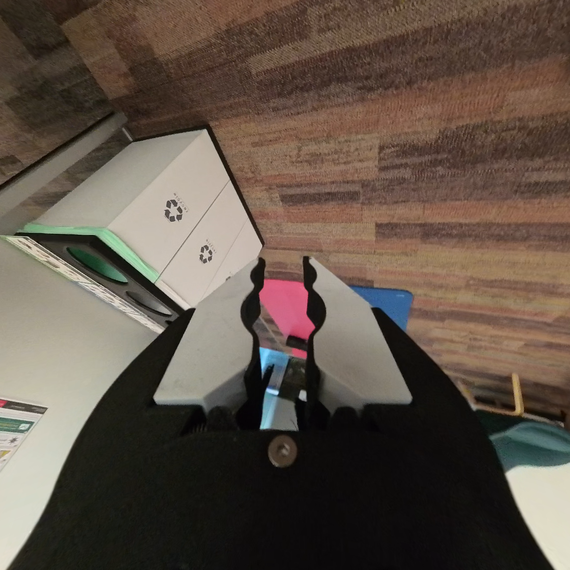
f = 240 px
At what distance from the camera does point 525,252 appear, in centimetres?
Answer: 111.9 cm
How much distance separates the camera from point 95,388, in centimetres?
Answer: 125.7 cm
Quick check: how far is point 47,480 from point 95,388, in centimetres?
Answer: 40.3 cm
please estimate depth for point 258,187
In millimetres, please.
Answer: 1308 mm
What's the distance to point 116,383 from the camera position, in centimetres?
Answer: 6.7 cm
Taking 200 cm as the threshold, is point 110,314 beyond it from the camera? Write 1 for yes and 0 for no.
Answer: 0
